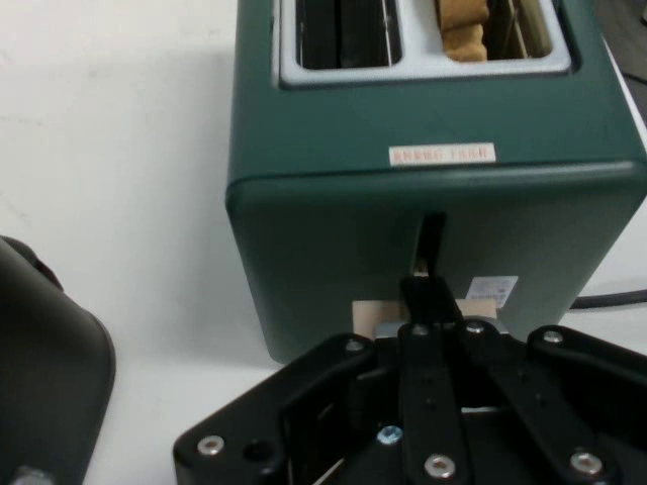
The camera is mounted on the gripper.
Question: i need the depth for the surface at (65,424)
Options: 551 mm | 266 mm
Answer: 266 mm

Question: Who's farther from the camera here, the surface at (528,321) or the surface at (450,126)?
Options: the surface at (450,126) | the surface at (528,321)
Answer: the surface at (528,321)

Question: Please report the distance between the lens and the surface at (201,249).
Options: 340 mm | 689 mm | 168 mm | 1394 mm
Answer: 340 mm

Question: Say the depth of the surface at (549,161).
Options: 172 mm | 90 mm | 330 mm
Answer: 172 mm

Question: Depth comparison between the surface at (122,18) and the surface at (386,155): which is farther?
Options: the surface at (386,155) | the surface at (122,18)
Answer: the surface at (122,18)

